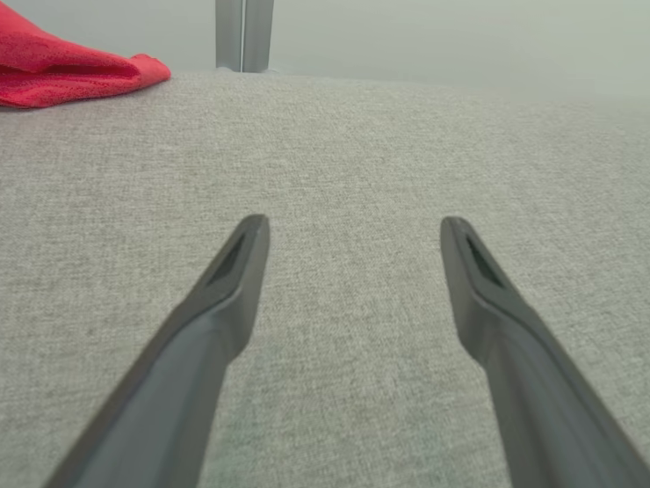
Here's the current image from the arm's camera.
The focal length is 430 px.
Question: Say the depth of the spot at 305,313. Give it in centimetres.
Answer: 14.6 cm.

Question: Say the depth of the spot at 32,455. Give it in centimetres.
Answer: 10.6 cm.

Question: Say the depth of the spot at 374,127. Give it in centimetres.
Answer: 25.3 cm.

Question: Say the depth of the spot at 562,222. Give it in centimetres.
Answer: 20.9 cm.

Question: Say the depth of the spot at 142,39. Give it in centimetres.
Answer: 52.9 cm.

